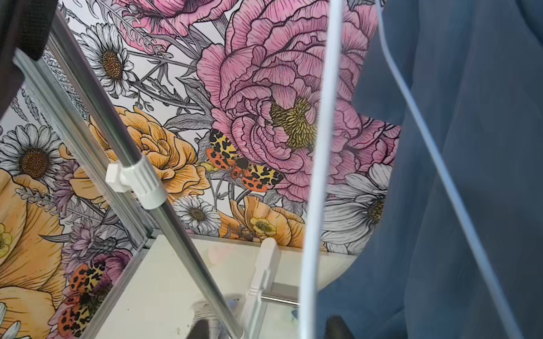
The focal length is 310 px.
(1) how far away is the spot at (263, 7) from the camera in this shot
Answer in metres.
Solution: The distance from the camera to the spot at (263, 7) is 0.384 metres.
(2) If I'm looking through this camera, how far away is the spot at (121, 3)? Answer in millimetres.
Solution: In camera coordinates, the spot at (121, 3) has a depth of 436 millimetres.
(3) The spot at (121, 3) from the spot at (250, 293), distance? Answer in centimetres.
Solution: The real-world distance between the spot at (121, 3) and the spot at (250, 293) is approximately 50.0 centimetres.
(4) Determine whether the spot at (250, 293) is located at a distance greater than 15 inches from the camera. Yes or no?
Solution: yes
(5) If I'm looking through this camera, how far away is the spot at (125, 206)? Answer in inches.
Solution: The spot at (125, 206) has a depth from the camera of 29.7 inches.
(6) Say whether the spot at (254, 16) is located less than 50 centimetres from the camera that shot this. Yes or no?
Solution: yes
